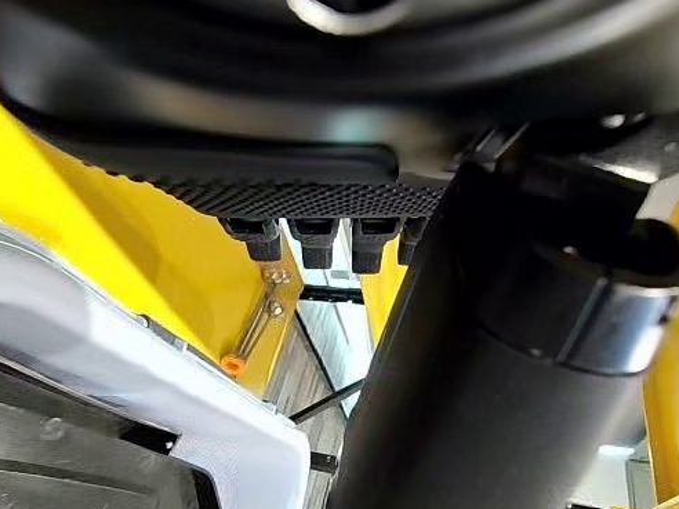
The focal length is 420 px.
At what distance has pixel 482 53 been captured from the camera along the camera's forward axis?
5.0 cm

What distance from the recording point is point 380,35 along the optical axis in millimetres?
51

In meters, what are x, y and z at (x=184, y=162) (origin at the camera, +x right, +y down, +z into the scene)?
(-0.024, -0.014, 0.066)

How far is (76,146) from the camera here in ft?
0.209

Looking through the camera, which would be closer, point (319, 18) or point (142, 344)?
point (319, 18)

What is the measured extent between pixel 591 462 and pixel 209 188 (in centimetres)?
8.3

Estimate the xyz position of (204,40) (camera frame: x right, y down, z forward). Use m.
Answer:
(-0.016, -0.025, 0.052)

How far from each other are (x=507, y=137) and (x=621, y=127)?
14 millimetres

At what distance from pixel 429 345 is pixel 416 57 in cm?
4.2

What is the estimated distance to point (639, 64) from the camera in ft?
0.161

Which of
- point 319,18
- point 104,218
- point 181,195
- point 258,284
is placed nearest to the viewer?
point 319,18

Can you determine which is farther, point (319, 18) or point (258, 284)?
point (258, 284)

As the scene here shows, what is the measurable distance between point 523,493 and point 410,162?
58mm

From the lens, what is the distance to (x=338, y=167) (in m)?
0.064

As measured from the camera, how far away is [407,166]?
2.53 inches

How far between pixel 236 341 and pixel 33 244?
26.26 inches

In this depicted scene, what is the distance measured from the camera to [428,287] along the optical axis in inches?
2.68

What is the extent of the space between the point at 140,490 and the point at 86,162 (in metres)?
0.294

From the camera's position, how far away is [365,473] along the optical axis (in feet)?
0.257

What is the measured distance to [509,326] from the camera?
0.059 meters

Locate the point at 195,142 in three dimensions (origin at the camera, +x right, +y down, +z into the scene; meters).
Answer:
(-0.021, -0.016, 0.063)

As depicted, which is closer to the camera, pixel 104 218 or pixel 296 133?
pixel 296 133

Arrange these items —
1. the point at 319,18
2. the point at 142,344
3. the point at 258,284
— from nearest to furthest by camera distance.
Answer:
the point at 319,18
the point at 142,344
the point at 258,284
